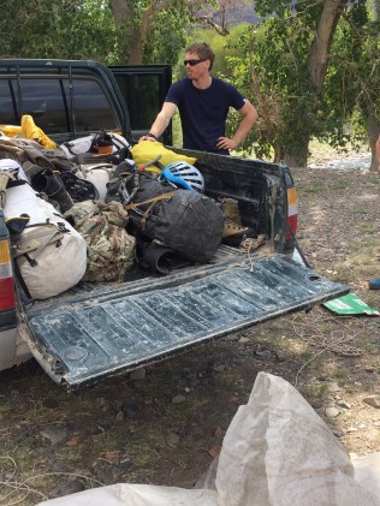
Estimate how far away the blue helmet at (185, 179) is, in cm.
396.3
